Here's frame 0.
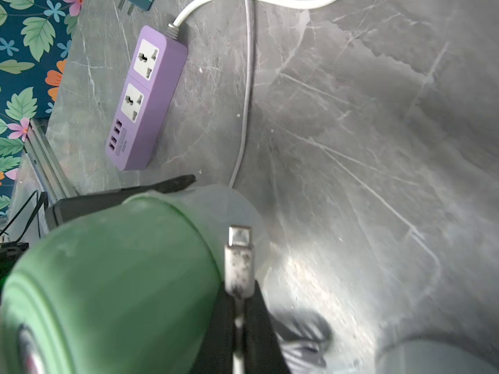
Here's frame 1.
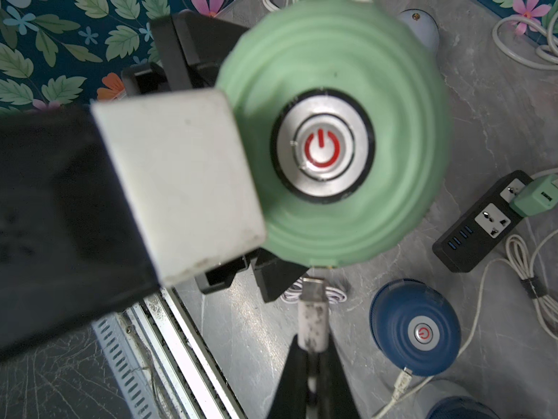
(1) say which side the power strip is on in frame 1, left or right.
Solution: Right.
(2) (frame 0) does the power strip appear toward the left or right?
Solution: Left.
